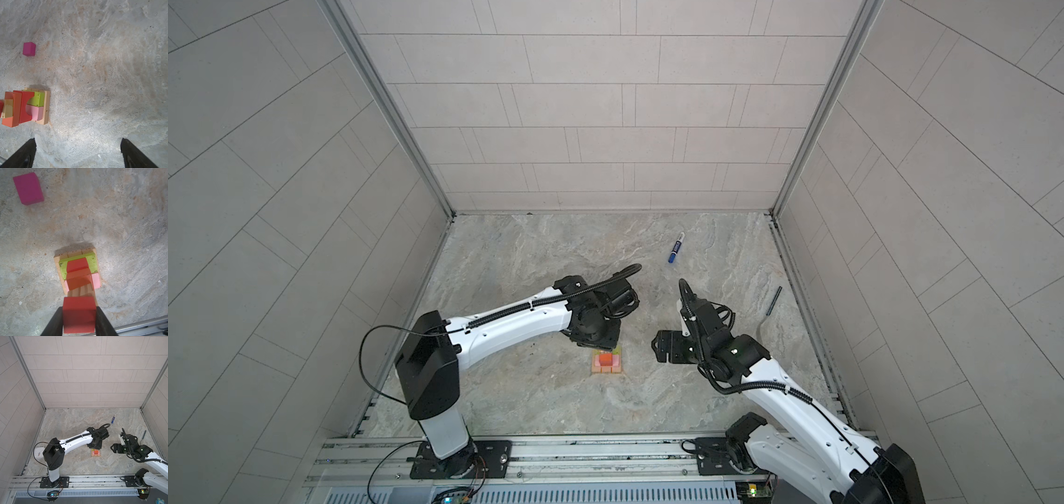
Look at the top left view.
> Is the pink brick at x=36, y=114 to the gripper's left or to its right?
Pretty sure it's left.
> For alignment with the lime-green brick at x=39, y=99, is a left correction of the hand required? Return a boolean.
True
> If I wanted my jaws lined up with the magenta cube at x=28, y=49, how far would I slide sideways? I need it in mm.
Just about 125 millimeters left.
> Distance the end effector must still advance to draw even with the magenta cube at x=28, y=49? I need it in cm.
20.7 centimeters in the pointing direction.
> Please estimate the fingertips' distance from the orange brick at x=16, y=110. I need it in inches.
5.7 inches.
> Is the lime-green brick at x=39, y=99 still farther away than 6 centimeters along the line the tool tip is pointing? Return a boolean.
True
